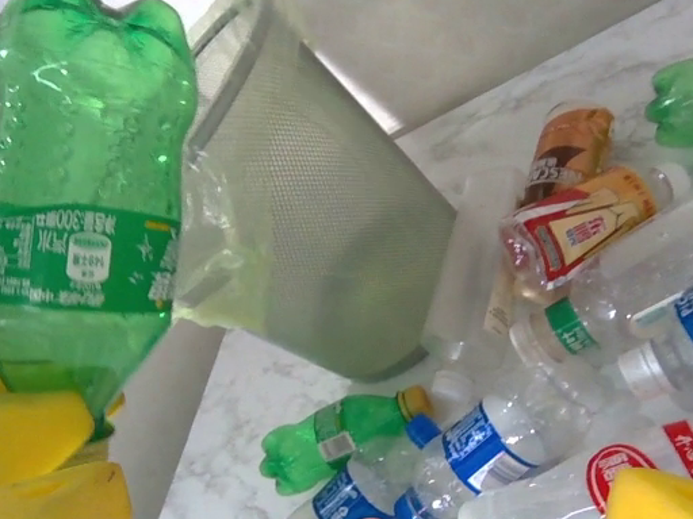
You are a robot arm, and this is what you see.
For the blue bottle cap located at <412, 515> and the red label located at <616, 457>, the object farther from the fingertips of the gripper is the blue bottle cap.
Compared with the green plastic bottle located at <75, 225>, the jaws are further to the right in the image.
the on-screen vertical direction for getting the blue bottle cap located at <412, 515> to the green plastic bottle located at <75, 225> is up
toward the blue bottle cap located at <412, 515>, the camera-relative depth direction for the green plastic bottle located at <75, 225>: farther
